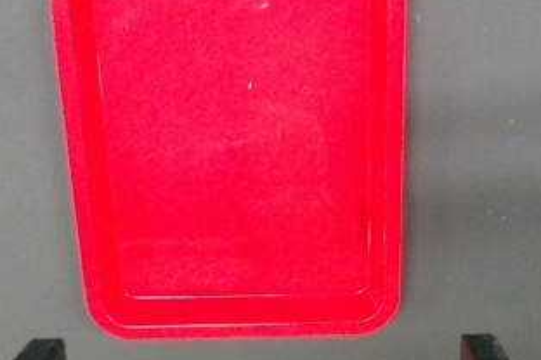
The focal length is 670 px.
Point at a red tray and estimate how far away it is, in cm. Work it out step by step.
Location: (231, 63)
Opposite edges: (67, 137), (403, 132)
Apparent size = sqrt((403 - 67)**2 + (137 - 132)**2) = 336 px
Physical size ~ 26.8 cm
Depth = focal length * physical size / apparent size = 670 * 26.8 / 336 = 53.4 cm
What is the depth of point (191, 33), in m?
0.532
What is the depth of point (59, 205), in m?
0.570
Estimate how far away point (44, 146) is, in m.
0.556
